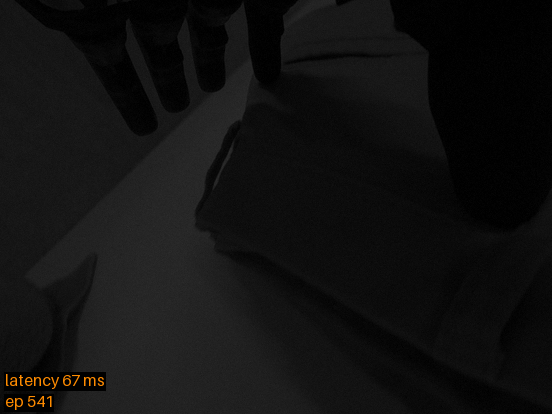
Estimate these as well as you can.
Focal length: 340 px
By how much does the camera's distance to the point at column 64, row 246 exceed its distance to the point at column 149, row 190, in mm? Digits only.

68

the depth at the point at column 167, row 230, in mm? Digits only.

331

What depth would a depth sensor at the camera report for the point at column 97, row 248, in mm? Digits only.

409

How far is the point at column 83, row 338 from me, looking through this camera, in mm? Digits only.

279

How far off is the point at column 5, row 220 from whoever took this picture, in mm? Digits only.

508

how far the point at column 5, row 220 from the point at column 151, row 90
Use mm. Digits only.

307

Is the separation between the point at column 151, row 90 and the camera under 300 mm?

No

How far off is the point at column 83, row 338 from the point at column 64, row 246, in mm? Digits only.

295

